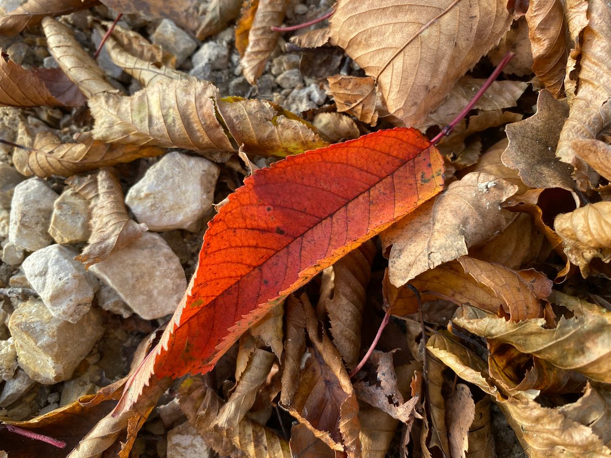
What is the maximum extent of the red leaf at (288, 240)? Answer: 4.1 inches
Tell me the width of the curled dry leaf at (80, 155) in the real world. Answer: 0.4 inches
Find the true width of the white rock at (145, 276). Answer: 0.8 inches
